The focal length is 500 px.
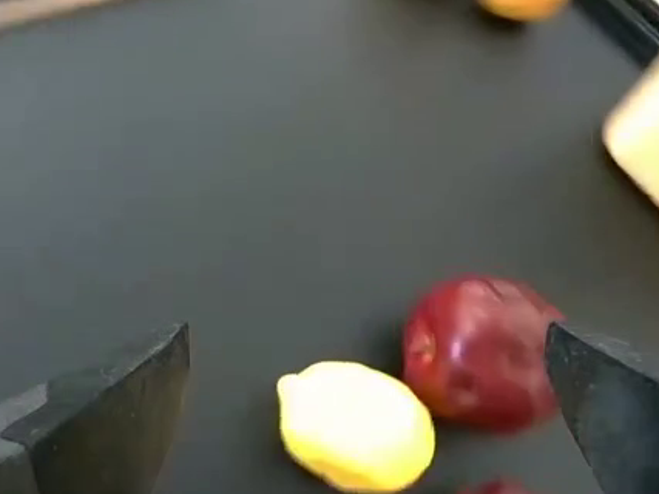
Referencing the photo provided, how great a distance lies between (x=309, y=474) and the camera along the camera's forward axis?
0.224 meters

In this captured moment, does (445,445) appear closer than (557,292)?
Yes

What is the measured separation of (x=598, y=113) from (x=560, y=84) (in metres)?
0.041

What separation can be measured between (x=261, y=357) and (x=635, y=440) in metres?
0.182

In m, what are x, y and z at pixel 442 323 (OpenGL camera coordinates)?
(0.052, -0.035, -0.231)

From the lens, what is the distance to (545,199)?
365 millimetres

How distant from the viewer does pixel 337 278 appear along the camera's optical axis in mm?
275

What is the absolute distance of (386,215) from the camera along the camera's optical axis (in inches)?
12.12

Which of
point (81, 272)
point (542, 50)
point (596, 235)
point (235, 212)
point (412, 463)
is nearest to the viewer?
point (412, 463)

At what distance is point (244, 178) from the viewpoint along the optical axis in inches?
11.20

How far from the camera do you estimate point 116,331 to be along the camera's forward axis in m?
0.224

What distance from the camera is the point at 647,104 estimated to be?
37.3 cm

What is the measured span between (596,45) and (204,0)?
1.258 ft

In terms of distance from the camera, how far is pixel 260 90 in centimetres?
31.9

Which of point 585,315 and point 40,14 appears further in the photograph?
point 585,315

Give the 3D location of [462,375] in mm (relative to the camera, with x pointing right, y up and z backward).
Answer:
(58, -56, -218)

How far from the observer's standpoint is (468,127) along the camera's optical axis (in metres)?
0.372

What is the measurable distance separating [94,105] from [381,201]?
0.173 m

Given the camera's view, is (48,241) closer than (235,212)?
Yes

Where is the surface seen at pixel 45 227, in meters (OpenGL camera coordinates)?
(-0.135, 0.009, -0.235)

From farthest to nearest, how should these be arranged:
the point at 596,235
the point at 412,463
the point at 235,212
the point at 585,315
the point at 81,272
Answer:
the point at 596,235, the point at 585,315, the point at 235,212, the point at 81,272, the point at 412,463

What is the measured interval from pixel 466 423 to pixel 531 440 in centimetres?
6.8

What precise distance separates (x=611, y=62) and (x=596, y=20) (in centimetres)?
6.1
